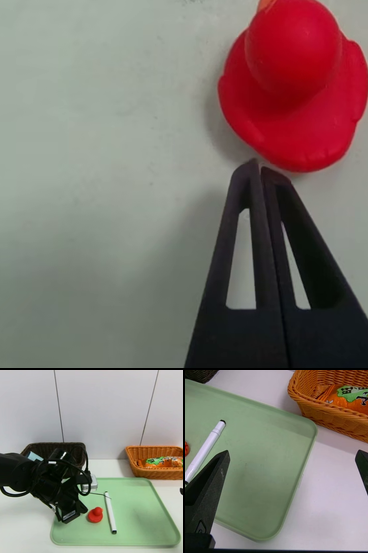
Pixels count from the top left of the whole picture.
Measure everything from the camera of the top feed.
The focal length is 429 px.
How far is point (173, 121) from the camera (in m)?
0.15
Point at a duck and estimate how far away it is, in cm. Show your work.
Location: (294, 81)
Endpoints: (258, 153), (334, 18)
Size in pixels = √((334 - 258)² + (153 - 18)²) = 155 px
Actual size ≈ 4.3 cm
Depth = focal length · actual size / size in pixels = 429 · 4.3 / 155 = 11.9 cm
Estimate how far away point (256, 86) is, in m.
0.12
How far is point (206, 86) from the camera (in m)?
0.15
